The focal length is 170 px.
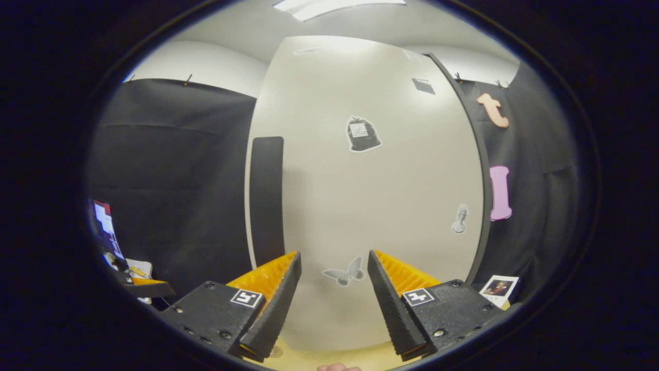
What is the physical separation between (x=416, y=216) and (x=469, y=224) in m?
0.120

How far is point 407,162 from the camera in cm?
19.4

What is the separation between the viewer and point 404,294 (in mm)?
65

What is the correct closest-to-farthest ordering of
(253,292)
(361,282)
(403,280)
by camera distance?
(253,292) < (403,280) < (361,282)

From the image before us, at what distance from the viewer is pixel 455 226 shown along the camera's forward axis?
191mm

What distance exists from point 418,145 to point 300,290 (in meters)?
0.273

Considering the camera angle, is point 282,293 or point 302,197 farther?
point 302,197

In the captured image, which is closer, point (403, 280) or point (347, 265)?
point (403, 280)

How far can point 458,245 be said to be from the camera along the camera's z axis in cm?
19.0

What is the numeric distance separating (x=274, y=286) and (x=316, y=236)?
102 mm

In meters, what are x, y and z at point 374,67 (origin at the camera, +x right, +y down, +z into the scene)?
(0.077, -0.246, 0.207)

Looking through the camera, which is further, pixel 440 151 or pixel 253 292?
pixel 440 151

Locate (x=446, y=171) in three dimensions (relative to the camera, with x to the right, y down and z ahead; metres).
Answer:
(0.168, -0.030, 0.196)

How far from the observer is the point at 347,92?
0.651 ft

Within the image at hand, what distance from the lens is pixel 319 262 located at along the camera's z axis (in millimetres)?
181

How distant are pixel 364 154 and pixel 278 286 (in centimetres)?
17.6

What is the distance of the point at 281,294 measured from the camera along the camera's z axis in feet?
0.254

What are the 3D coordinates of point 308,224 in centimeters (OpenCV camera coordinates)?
(-2.5, 4.5, 18.4)

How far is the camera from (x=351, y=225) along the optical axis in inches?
7.30

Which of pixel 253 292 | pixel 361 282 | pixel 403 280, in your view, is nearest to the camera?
pixel 253 292

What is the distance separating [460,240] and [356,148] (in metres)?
0.230

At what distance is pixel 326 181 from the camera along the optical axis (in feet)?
0.620

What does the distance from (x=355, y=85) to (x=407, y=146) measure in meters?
0.131
